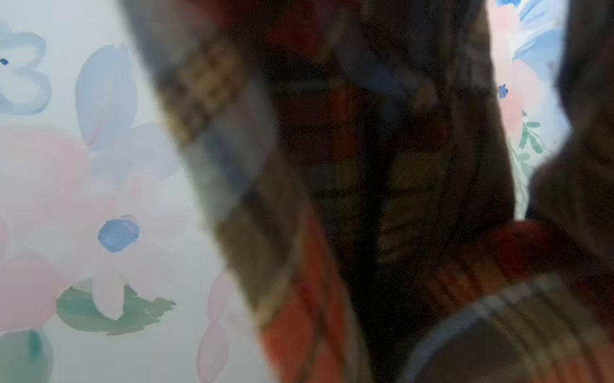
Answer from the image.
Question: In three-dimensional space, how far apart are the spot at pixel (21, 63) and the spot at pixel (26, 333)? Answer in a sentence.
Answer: The distance separating the spot at pixel (21, 63) and the spot at pixel (26, 333) is roughly 19.9 cm.

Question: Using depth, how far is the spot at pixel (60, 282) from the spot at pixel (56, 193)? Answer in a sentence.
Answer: A straight line from the spot at pixel (60, 282) to the spot at pixel (56, 193) would be 6.8 cm long.

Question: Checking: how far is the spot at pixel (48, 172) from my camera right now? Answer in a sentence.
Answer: The depth of the spot at pixel (48, 172) is 38.6 cm.

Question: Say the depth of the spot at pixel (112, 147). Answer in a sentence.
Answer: In this image, the depth of the spot at pixel (112, 147) is roughly 40.8 cm.

